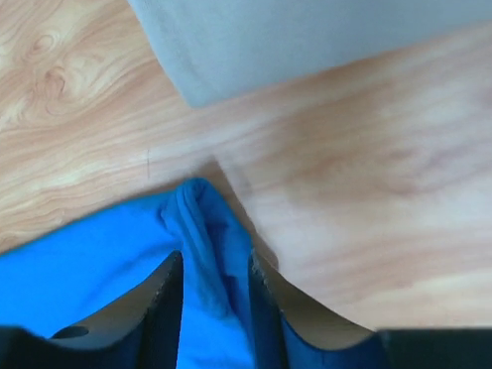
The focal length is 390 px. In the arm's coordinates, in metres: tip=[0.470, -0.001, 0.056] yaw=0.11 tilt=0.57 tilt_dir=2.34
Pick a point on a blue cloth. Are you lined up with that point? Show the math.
Blue cloth: at (71, 271)
Spot straight below the gripper: (241, 226)
Offset right in the picture: about -0.110 m
Offset up in the picture: about -0.053 m
Picture right, in the arm's axes = (cos(yaw), sin(yaw)) = (cos(0.11), sin(0.11)) = (0.994, 0.110)
Picture up, in the arm's axes = (-sin(yaw), cos(yaw)) = (-0.110, 0.994)
Move = offset right * picture right + offset up * picture up = -0.110 * (0.994, 0.110) + (-0.053) * (-0.110, 0.994) = (-0.104, -0.065) m
Goal = tip + move = (0.470, -0.001) + (-0.104, -0.065) = (0.366, -0.066) m
Length of the move = sqrt((-0.104)^2 + (-0.065)^2) = 0.123 m
Lined up (within 0.02 m)? 0.123 >= 0.02, so no
